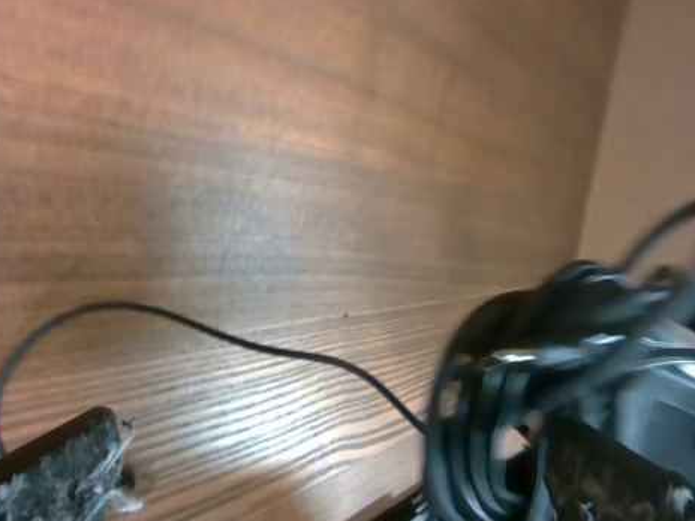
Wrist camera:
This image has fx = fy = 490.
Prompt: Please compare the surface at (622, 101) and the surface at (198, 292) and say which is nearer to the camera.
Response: The surface at (198, 292).

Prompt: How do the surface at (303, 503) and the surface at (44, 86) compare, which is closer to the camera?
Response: The surface at (44, 86).

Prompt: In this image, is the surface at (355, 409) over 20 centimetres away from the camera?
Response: Yep.

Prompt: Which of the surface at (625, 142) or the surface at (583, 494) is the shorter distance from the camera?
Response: The surface at (583, 494).

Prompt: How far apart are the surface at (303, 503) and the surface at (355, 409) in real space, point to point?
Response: 8.7 centimetres.

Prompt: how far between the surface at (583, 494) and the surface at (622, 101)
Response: 84.5 centimetres.

